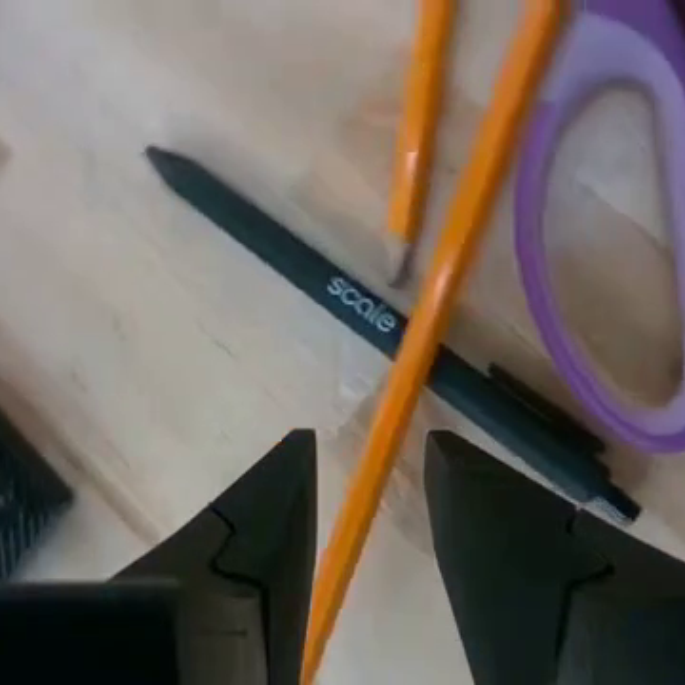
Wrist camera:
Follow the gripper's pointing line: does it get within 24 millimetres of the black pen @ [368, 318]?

yes

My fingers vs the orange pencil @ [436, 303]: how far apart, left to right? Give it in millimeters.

15 right

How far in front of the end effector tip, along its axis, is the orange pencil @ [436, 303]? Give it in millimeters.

30

